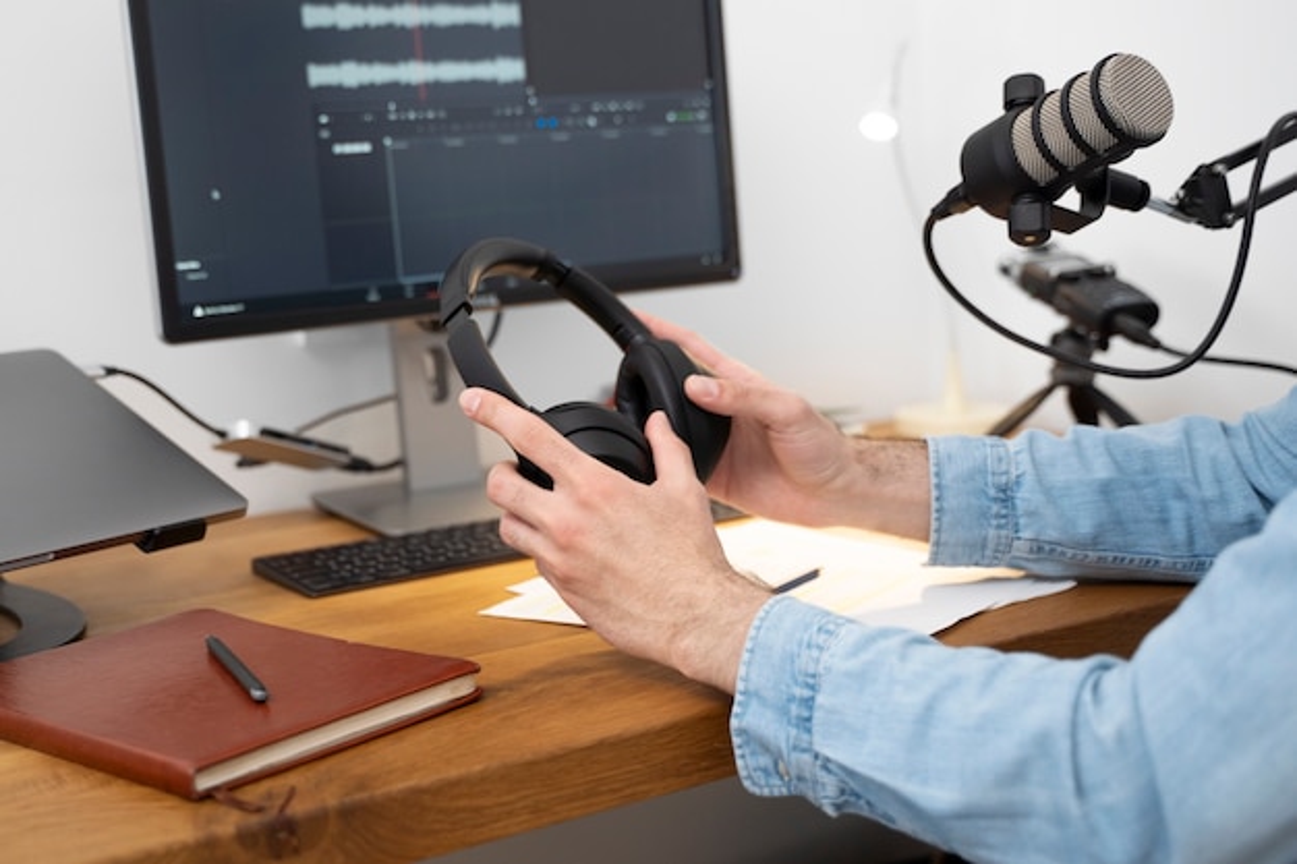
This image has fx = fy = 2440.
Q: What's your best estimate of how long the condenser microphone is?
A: My estimate is 0.17 m.
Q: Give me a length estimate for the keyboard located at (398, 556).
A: 0.35 m.
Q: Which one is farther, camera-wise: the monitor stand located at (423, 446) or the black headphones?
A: It's the monitor stand.
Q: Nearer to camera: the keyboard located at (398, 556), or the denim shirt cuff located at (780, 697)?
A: The denim shirt cuff sits closer.
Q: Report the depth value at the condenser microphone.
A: The condenser microphone sits about 1.52 m away.
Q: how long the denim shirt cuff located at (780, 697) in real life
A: My estimate is 0.11 m.
